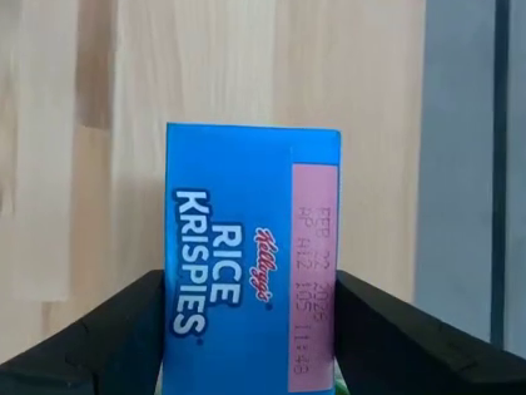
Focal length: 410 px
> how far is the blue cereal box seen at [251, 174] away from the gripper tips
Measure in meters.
Something like 0.031 meters.
